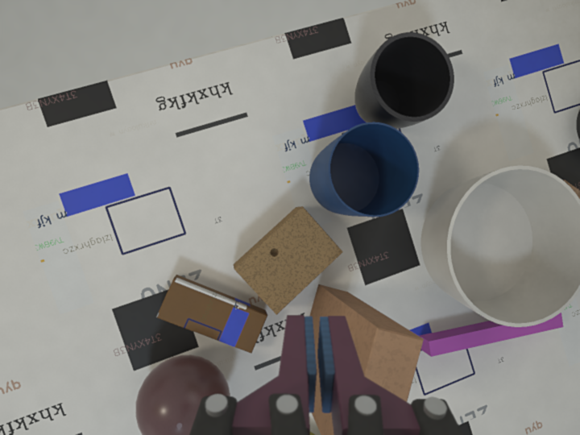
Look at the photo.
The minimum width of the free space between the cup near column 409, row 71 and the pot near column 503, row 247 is 61 mm.
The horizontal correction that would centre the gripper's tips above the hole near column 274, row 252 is 13 mm.
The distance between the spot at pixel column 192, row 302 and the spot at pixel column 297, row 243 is 92 mm.
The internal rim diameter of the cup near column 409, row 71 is 56 mm.
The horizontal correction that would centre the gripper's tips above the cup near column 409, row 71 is 167 mm.
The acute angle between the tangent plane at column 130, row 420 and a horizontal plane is 0 deg.
